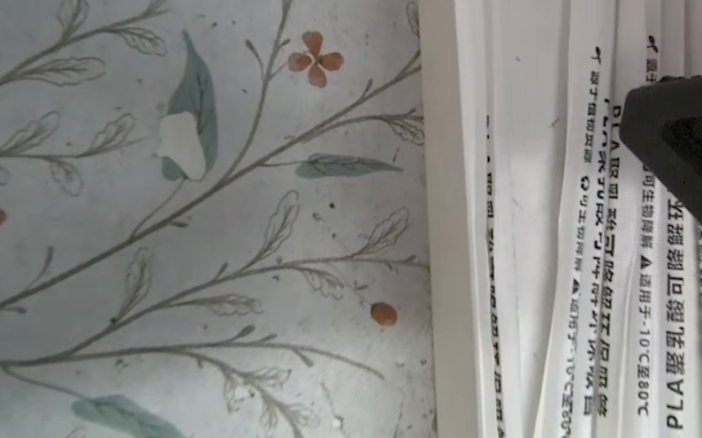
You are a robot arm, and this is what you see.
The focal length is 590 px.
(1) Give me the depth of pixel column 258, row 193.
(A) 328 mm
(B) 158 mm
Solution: (B) 158 mm
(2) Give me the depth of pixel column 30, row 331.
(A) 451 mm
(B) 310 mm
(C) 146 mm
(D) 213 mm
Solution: (C) 146 mm
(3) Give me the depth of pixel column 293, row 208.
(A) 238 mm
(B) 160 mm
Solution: (B) 160 mm
